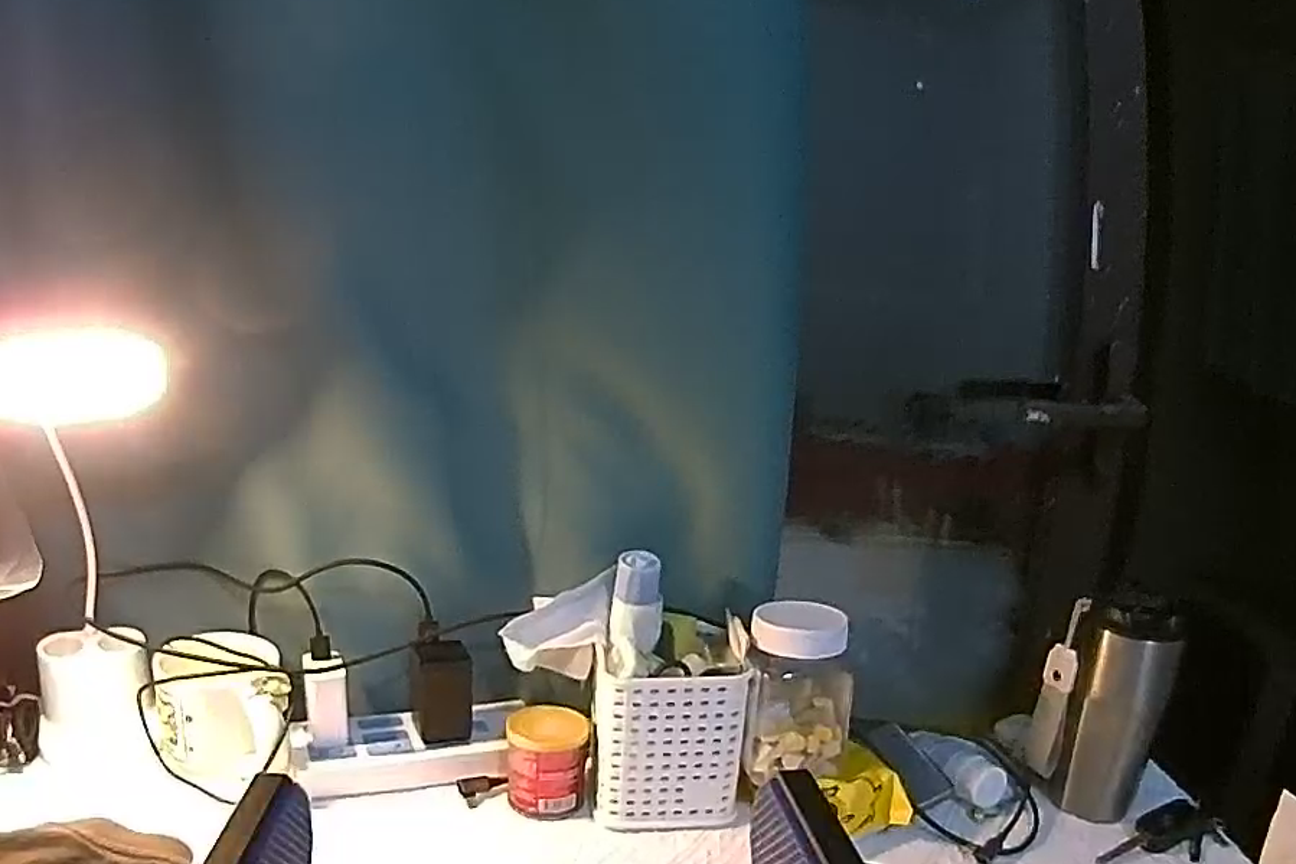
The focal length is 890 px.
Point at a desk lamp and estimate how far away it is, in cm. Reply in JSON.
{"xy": [90, 374], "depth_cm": 49.8}
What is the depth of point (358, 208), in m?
0.526
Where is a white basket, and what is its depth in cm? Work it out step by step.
Location: (666, 732)
Edges: (598, 749), (740, 752)
Span in the image = √((740 - 598)² + (752 - 749)²) = 142 px
Physical span ≈ 9.5 cm
Distance = focal length · physical span / span in the image = 890 · 9.5 / 142 = 59.5 cm
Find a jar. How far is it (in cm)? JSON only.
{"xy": [802, 700], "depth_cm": 55.8}
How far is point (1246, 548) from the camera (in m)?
0.597
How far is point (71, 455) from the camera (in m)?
0.593
